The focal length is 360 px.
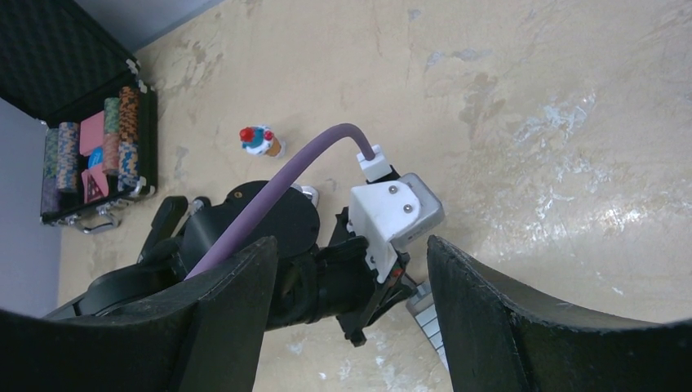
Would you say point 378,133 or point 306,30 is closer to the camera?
point 378,133

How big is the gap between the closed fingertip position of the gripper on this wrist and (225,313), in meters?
0.06

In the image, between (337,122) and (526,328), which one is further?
(337,122)

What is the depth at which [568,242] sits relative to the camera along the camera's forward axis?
0.33 meters

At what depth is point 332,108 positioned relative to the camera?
0.47 m

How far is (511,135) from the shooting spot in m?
0.36

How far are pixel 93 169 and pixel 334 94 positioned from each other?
496 millimetres

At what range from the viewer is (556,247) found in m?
0.33

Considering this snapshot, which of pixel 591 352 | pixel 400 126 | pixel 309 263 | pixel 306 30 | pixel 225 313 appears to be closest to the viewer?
pixel 591 352

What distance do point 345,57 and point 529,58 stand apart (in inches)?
8.78

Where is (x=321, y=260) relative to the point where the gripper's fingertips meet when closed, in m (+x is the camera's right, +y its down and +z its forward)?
(-0.022, 0.019, 0.122)

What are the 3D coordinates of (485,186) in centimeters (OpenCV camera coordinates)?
(13.9, -1.5, 36.9)

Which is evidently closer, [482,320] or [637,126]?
[482,320]

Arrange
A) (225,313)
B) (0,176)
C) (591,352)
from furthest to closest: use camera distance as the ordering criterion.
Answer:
1. (0,176)
2. (225,313)
3. (591,352)

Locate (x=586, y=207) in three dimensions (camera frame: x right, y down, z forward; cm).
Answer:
(21.7, 0.6, 32.7)

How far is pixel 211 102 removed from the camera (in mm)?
572

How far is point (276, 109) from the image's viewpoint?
51.0cm

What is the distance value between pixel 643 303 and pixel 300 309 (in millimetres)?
289

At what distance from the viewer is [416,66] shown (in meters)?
0.42

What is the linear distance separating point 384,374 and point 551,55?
379mm

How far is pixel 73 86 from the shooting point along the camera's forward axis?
64.9cm

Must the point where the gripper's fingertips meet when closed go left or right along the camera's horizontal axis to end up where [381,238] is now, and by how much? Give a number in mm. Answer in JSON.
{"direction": "right", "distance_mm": 21}

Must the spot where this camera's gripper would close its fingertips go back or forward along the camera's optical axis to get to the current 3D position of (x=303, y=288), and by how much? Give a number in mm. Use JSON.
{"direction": "forward", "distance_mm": 101}

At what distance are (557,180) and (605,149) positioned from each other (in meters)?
0.05

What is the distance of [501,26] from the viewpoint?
386 mm

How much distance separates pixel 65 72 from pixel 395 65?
596 mm

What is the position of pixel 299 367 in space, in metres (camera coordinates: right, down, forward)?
(-0.065, 0.203, 0.432)
